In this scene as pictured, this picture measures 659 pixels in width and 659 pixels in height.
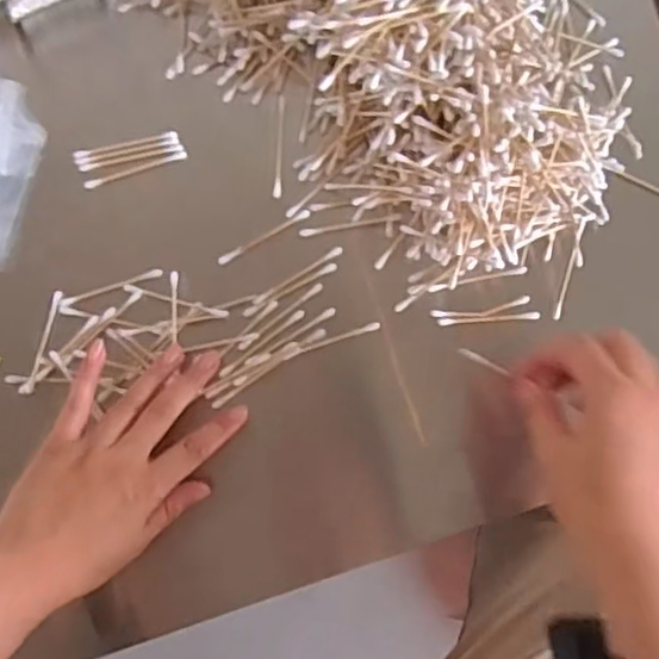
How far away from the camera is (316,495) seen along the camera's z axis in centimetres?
89.9

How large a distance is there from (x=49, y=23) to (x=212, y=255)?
0.203 meters

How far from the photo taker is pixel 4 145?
538mm

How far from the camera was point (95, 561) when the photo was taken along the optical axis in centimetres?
44.9

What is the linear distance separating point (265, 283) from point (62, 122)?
176 millimetres

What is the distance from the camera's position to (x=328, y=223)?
54.1cm

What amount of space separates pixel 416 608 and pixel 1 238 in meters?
0.683

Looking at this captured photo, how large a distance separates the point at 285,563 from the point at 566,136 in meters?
0.590

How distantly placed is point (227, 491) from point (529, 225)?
20.05 inches

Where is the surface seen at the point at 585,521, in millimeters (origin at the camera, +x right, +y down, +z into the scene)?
(132, 99, 380)

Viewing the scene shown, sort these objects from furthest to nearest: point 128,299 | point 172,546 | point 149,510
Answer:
1. point 172,546
2. point 128,299
3. point 149,510

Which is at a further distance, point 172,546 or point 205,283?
point 172,546

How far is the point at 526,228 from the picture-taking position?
500 millimetres

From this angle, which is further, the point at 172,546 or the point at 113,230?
the point at 172,546

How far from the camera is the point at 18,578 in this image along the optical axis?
42.0 cm

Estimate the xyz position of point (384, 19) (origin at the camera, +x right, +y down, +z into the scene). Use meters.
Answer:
(0.034, -0.185, 0.474)

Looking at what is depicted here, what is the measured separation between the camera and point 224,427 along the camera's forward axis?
1.652 feet

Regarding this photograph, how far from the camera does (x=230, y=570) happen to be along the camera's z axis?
85.2 centimetres

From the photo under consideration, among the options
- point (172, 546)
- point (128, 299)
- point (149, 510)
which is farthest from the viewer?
point (172, 546)

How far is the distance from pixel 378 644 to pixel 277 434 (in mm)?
313

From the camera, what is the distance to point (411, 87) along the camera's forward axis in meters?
0.481

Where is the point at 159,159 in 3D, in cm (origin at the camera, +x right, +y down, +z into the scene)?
(-11.6, -11.6, 54.6)
